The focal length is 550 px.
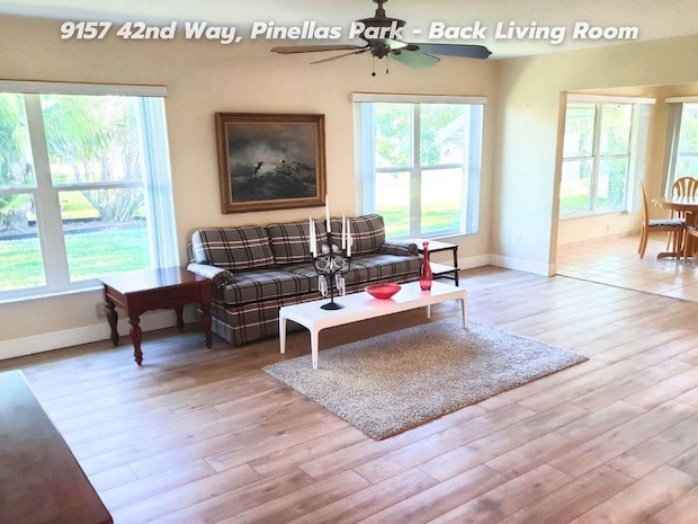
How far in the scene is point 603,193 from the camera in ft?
27.2

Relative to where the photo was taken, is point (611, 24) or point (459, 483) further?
point (611, 24)

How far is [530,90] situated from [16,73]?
4910mm

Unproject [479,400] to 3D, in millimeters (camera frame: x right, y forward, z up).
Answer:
(767, 3263, -817)

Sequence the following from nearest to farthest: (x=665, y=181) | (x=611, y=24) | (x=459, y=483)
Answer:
1. (x=459, y=483)
2. (x=611, y=24)
3. (x=665, y=181)

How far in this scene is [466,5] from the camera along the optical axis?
3586 mm

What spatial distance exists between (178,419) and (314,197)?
2774mm

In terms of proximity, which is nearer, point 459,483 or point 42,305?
point 459,483

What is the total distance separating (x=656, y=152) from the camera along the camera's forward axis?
27.7 ft

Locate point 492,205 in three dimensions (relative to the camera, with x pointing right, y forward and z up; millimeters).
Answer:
(1755, 6757, 689)

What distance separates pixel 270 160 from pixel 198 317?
1.54 m

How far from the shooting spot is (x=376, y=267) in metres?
4.84

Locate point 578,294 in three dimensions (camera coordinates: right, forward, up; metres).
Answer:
(2.26, 5.45, -0.32)

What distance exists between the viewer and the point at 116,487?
2.52 m

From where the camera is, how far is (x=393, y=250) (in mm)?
5336

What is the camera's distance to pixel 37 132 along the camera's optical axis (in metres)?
4.01

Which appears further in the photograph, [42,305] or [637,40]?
[637,40]

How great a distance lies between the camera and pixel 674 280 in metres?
5.90

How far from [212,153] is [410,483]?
10.8 feet

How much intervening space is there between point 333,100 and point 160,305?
8.56 feet

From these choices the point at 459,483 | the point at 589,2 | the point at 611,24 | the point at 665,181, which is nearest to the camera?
the point at 459,483

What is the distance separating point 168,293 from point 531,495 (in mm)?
2711

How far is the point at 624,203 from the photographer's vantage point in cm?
859
